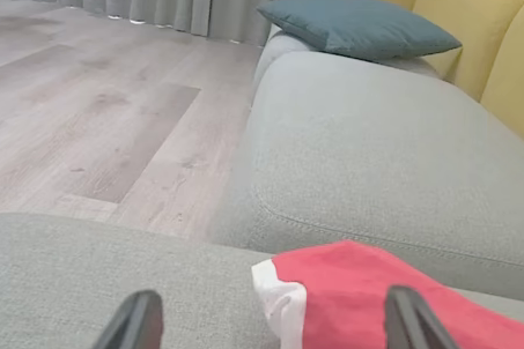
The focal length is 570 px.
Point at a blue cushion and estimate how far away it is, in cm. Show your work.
Position in the image: (364, 28)
Edge pixels: (268, 19), (454, 37)
Size in the image = √((454 - 268)² + (37 - 19)²) = 187 px
Real size ≈ 57.4 cm
Distance from the camera = focal length × real size / size in the image = 570 × 57.4 / 187 = 175.0 cm
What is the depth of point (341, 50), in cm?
157.4
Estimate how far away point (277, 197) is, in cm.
66.5
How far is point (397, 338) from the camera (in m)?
0.097
